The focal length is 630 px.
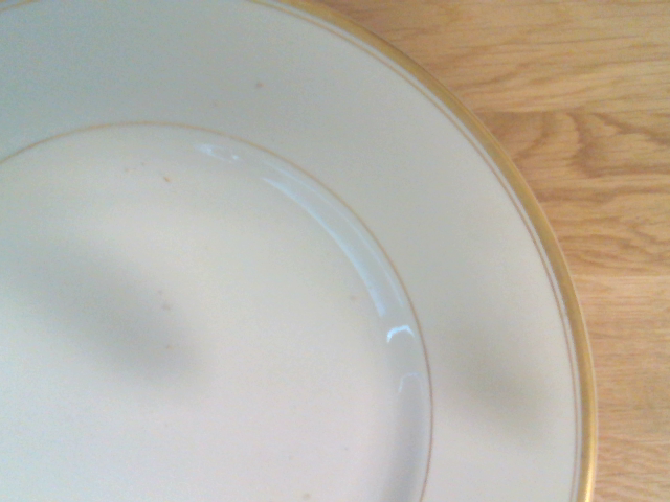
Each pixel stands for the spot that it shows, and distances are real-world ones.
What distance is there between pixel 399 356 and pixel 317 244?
0.140ft

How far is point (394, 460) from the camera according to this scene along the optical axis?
19.2 cm

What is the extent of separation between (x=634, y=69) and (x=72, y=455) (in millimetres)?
212

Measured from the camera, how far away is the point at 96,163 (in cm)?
19.7

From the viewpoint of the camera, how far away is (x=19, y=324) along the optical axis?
7.70 inches

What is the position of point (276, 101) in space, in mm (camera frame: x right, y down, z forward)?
(-18, -43, 190)

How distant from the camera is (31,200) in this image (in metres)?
0.197

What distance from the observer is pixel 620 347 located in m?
0.204

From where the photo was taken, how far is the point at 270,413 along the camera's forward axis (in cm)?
19.3

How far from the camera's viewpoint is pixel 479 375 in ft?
0.619

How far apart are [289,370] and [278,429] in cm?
1.8

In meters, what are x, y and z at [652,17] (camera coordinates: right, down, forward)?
(0.102, -0.073, 0.205)

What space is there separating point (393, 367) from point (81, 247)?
0.103 meters

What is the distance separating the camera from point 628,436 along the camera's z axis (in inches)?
8.07

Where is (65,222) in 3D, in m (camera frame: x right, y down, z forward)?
(-0.083, -0.007, 0.197)

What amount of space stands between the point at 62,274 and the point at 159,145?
1.95 inches

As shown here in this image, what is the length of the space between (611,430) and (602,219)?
0.068 m

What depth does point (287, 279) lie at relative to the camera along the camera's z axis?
0.196 meters
